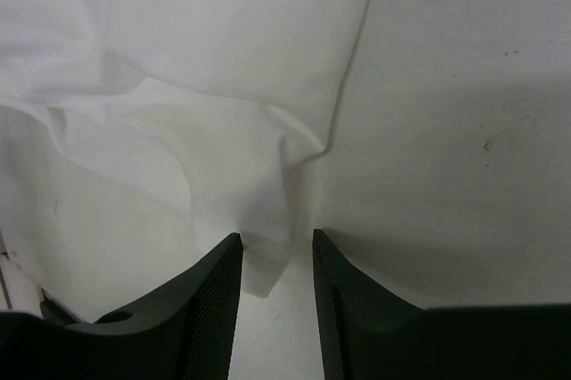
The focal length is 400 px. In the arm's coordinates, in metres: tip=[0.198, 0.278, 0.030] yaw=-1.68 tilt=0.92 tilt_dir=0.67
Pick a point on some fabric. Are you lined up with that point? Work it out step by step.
Fabric: at (180, 70)
Where the gripper would land if lowered straight down: (297, 230)
Offset right in the image ≈ -0.063 m
Offset up in the image ≈ 0.063 m
Image right, in the arm's axes = (cos(yaw), sin(yaw)) = (cos(-1.68), sin(-1.68)) = (-0.109, -0.994)
Image up, in the arm's axes = (-sin(yaw), cos(yaw)) = (0.994, -0.109)
Move = offset right * image right + offset up * image up = -0.063 * (-0.109, -0.994) + 0.063 * (0.994, -0.109) = (0.069, 0.056) m
Goal = tip + move = (0.198, 0.278) + (0.069, 0.056) = (0.267, 0.334) m
Length of the move = sqrt(0.069^2 + 0.056^2) = 0.089 m
Lined up (within 0.02 m)? 0.089 >= 0.02, so no
